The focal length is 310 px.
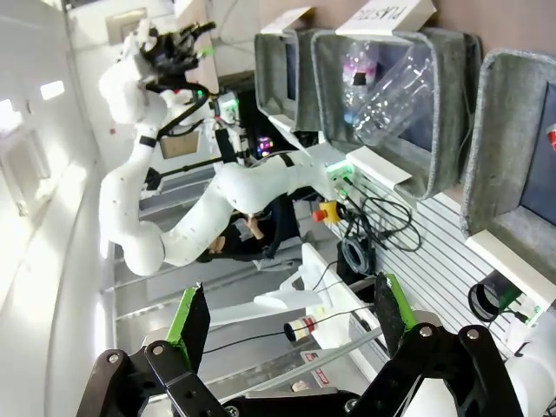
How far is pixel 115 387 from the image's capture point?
8.4 cm

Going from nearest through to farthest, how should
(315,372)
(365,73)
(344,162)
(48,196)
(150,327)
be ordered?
(365,73), (344,162), (315,372), (48,196), (150,327)

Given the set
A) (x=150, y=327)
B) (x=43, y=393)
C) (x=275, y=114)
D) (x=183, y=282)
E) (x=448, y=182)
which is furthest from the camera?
(x=183, y=282)

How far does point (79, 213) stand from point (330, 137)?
3639mm

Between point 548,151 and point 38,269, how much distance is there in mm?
2922

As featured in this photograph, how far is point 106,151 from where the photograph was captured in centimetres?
460.4

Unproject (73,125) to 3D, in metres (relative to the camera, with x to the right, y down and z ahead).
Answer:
(-2.743, -1.193, 3.526)

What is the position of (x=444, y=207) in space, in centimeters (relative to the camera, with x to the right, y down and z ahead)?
(37.2, -1.6, 64.2)

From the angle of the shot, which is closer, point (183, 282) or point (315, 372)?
point (315, 372)

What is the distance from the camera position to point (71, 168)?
3.222 m

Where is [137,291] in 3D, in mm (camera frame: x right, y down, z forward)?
(-1627, 897, 3373)

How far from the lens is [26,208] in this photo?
1.996m

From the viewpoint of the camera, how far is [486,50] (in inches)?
11.81

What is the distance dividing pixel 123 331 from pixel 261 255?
1.808 m

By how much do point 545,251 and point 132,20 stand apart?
5245mm

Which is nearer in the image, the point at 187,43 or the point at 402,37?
the point at 402,37

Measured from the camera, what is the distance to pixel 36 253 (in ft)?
6.799

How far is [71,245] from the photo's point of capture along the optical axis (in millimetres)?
2835

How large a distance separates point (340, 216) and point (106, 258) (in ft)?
11.373

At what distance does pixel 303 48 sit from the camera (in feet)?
1.852

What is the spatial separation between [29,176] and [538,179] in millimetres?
3210

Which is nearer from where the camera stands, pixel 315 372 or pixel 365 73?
pixel 365 73

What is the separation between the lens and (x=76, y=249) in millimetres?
2927
